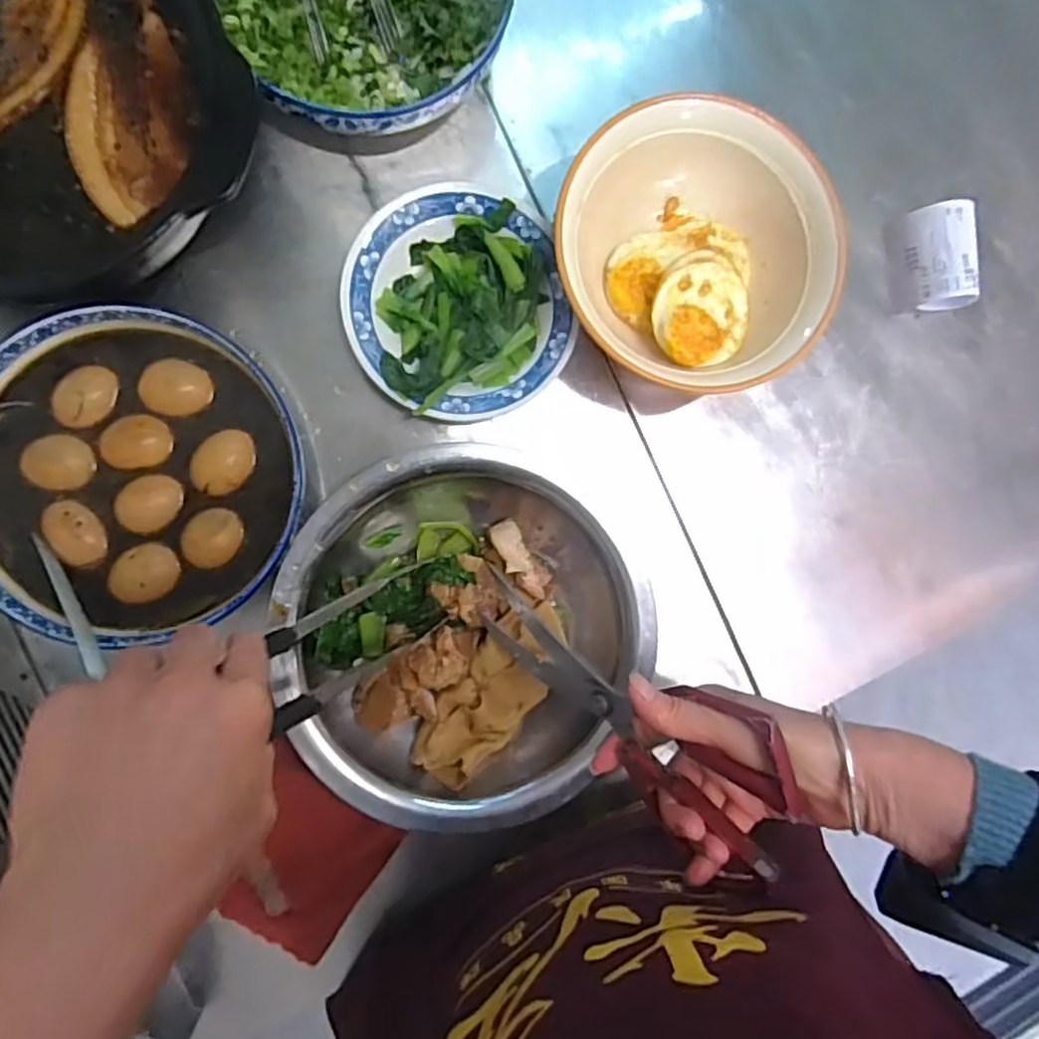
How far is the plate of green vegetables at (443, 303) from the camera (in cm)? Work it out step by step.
Endpoints: (457, 184), (457, 423)
Actual span ≈ 18.1 cm
Span in pixels = 423 - 184 = 239 px
Focal length ≈ 710 px
Distance from the camera = focal length * actual span / span in pixels = 710 * 18.1 / 239 = 53.8 cm
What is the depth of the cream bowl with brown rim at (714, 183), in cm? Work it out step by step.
Endpoints: (699, 94), (701, 396)
Actual span ≈ 22.9 cm
Span in pixels = sqrt((701 - 699)^2 + (396 - 94)^2) = 302 px
Distance from the camera = focal length * actual span / span in pixels = 710 * 22.9 / 302 = 53.8 cm
